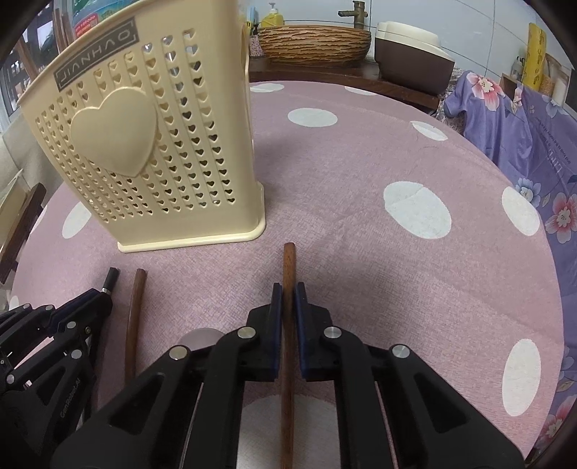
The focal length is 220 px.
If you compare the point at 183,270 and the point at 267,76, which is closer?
the point at 183,270

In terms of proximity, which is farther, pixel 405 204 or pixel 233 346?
pixel 405 204

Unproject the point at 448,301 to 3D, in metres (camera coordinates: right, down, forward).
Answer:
(0.112, 0.047, 0.119)

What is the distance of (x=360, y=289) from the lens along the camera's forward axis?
0.131 m

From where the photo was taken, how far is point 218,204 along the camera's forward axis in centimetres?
12.9

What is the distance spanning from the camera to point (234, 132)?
93 mm

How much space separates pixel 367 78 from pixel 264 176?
0.506 metres

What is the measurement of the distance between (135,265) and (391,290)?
18.9 centimetres

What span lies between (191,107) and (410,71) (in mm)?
593

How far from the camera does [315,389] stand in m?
0.097

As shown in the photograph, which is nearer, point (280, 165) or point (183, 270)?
point (183, 270)

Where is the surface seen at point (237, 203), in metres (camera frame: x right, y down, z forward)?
(-0.030, -0.018, 0.130)

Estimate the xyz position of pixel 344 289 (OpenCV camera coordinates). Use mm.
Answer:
(36, 35, 132)

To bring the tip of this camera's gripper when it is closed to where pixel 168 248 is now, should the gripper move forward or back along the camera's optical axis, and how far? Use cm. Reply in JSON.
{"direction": "forward", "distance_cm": 2.5}

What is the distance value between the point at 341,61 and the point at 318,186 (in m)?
0.593

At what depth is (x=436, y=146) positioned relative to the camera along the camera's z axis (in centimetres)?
23.9

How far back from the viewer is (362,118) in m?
0.280

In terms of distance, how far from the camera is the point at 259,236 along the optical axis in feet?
0.520

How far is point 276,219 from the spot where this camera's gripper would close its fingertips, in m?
0.062

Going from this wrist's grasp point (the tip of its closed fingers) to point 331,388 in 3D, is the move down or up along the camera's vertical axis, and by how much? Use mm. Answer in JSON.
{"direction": "down", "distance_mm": 46}

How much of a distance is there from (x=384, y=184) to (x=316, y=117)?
0.515 ft

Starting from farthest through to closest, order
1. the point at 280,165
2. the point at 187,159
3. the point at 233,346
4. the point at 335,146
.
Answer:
1. the point at 335,146
2. the point at 280,165
3. the point at 187,159
4. the point at 233,346

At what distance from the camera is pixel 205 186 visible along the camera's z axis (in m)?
0.116

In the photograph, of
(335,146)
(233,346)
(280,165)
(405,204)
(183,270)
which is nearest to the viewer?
(233,346)

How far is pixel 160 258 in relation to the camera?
0.150 m

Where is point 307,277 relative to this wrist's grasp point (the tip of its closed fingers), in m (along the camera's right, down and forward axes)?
(0.011, -0.009, 0.009)

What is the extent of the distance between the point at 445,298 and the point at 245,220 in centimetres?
15.0
